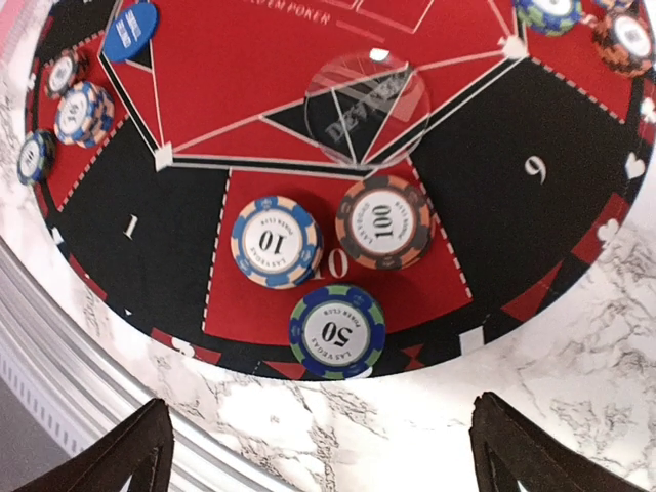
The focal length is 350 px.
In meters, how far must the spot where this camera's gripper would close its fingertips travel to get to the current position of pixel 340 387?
0.08

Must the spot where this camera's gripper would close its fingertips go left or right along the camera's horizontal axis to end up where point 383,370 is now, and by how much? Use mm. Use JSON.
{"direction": "right", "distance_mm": 30}

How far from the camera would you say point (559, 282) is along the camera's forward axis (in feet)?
0.48

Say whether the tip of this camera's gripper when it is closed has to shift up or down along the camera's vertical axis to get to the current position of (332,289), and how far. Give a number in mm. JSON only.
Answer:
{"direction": "up", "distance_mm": 33}

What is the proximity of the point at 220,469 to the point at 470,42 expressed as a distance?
285mm

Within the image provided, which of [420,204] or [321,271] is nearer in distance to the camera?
[420,204]

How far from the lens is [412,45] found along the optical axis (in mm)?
160

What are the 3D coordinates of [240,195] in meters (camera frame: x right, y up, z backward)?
(-0.040, 0.025, -0.176)

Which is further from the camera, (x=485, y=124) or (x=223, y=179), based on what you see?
(x=223, y=179)

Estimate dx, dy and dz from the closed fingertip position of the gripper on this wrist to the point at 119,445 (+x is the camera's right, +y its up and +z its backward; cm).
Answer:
(-4.8, 0.4, 2.9)

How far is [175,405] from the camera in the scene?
0.19m

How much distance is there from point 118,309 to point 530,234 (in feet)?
0.77

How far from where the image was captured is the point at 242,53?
0.579ft

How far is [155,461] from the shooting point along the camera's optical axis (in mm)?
80

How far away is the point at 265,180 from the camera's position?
174mm

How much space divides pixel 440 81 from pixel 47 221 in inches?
10.71

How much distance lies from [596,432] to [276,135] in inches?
9.80

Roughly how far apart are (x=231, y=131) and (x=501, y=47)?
6.01 inches

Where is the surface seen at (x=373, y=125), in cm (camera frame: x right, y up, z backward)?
(2.6, 5.6, -16.0)

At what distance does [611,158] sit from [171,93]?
9.89 inches

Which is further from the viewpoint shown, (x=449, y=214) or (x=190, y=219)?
(x=190, y=219)

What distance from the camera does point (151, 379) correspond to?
0.626ft

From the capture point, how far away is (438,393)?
0.16 m

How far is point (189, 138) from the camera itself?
182mm

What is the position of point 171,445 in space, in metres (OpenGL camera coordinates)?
(-0.046, -0.062, -0.091)
